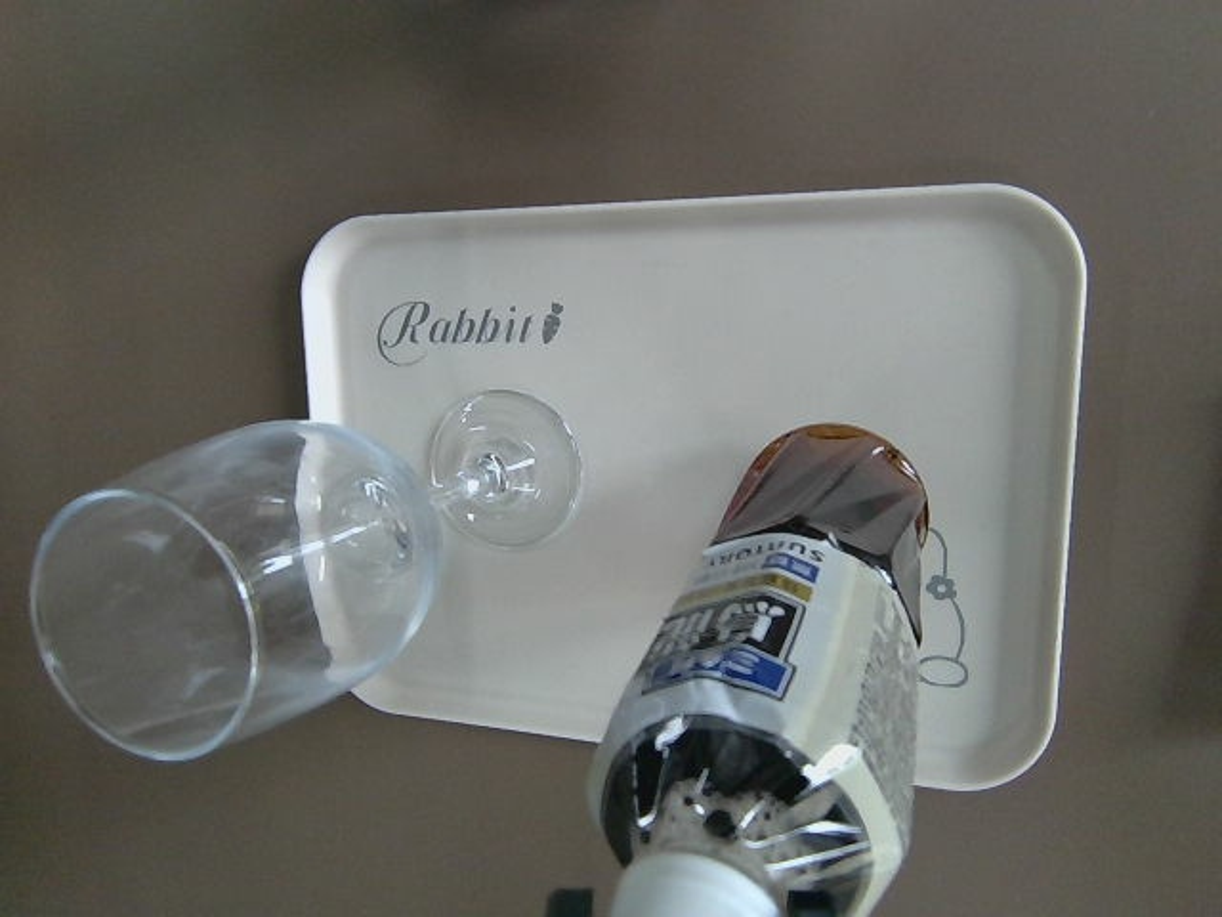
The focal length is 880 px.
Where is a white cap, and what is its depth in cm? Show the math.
Location: (663, 883)
Edge pixels: (619, 884), (755, 884)
Size in the image = 755 − 619 = 136 px
Physical size ≈ 2.4 cm
Distance from the camera = focal length × physical size ÷ size in the image = 880 × 2.4 ÷ 136 = 15.5 cm
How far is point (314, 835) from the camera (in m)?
0.444
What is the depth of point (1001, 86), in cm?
30.1
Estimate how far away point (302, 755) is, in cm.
43.8
